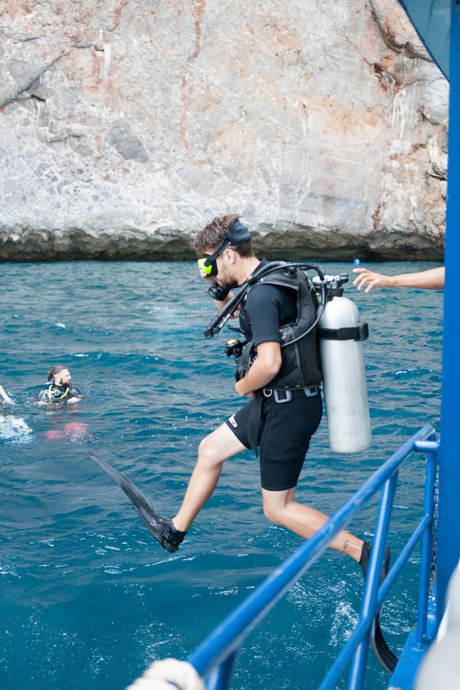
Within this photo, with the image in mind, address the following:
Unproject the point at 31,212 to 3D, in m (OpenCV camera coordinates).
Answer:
(-6.24, -4.17, 21.22)

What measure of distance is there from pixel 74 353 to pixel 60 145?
13075mm

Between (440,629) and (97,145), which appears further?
(97,145)

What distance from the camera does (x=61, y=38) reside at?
20.8 m

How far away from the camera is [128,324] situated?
486 inches

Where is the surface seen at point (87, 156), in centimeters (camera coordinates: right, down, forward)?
(-453, -598, 2141)

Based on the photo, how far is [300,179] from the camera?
21.7 metres

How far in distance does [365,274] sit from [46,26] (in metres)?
20.8

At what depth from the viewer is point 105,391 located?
28.1 ft

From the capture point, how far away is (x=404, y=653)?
2656 millimetres

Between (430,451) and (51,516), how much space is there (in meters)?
3.37

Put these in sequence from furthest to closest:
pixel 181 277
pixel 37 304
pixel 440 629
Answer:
1. pixel 181 277
2. pixel 37 304
3. pixel 440 629

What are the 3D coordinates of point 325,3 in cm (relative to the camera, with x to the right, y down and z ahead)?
(295, -1062, 2092)

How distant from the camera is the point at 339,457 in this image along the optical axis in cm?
618

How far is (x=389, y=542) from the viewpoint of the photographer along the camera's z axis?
4.39m

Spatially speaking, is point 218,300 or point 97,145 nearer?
point 218,300

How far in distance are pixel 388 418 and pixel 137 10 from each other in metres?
18.4

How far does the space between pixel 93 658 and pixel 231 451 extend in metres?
1.23

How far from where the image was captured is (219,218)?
3439mm

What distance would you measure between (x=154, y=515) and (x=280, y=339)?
1.29 m

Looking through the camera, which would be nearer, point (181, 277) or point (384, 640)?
point (384, 640)

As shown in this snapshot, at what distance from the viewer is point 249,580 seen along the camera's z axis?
4074mm

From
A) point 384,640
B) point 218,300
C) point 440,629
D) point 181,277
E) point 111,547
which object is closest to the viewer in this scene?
point 440,629
